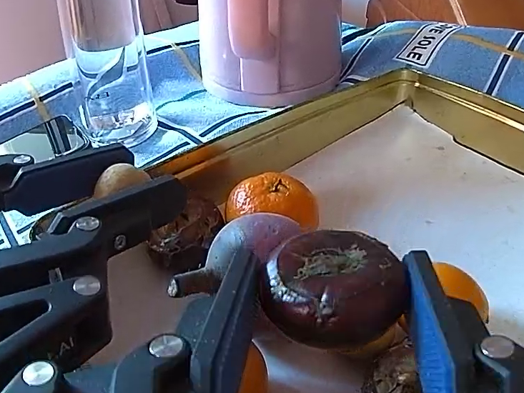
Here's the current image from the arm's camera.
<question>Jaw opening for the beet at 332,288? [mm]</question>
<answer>36</answer>
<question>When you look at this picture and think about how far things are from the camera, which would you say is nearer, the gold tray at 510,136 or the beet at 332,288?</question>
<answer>beet</answer>
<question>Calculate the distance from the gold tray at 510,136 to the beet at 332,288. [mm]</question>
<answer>227</answer>
